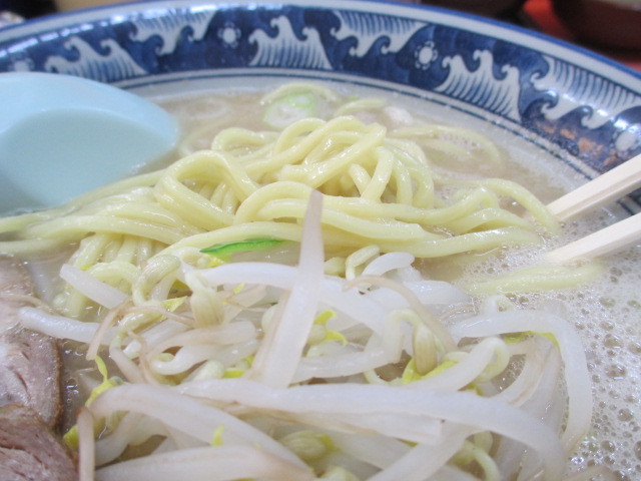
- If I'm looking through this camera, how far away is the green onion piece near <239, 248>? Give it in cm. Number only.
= 20.4
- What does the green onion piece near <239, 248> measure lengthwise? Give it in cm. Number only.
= 2.1
